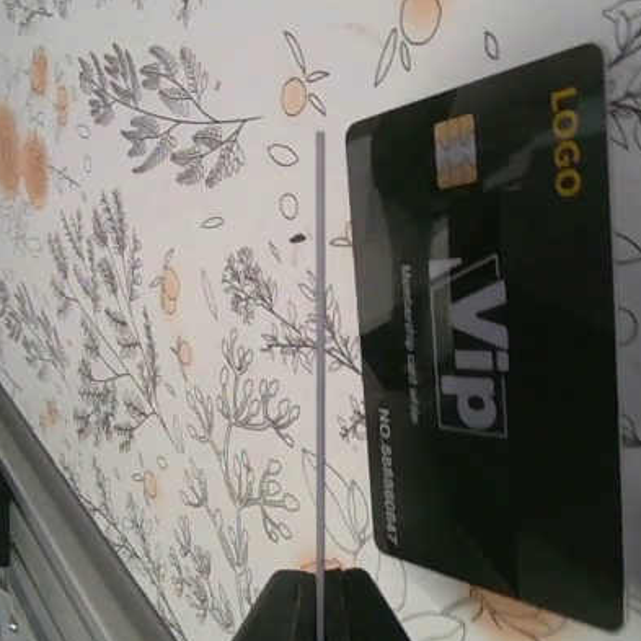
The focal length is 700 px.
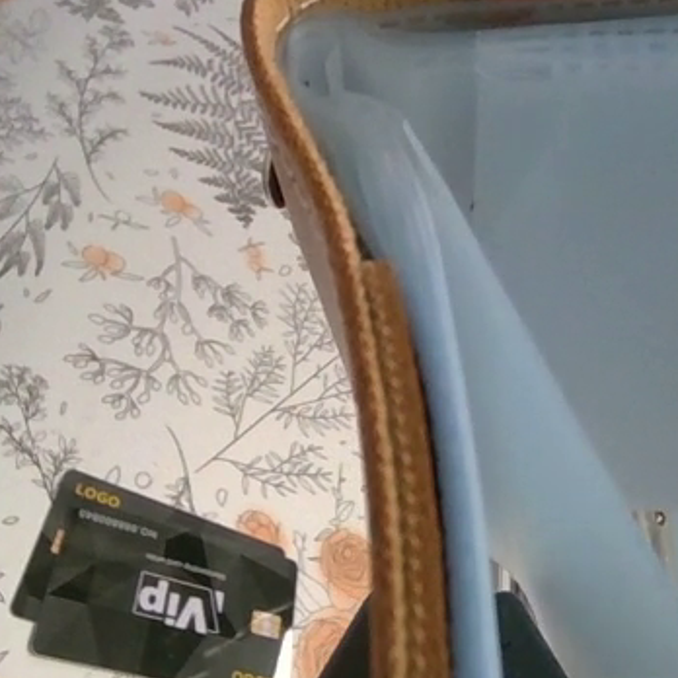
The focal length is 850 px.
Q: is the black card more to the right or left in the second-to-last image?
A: Right.
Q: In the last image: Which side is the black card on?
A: Left.
